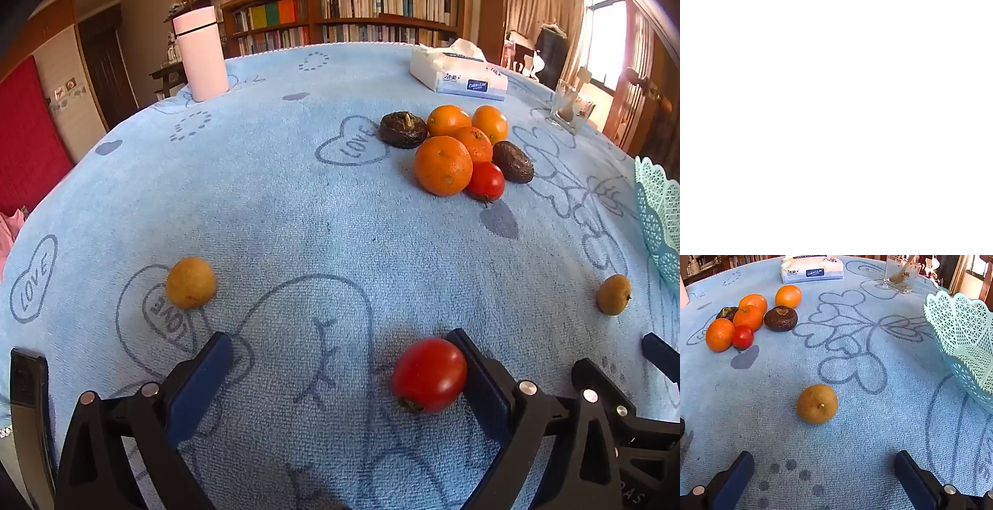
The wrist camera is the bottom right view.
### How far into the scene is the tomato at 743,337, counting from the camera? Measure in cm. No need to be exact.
16 centimetres

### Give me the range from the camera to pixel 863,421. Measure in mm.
122 millimetres

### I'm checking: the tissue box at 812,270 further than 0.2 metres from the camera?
yes

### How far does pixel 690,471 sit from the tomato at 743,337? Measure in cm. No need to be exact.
14 centimetres

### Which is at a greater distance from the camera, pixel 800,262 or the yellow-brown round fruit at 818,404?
pixel 800,262

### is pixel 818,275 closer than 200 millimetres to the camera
no

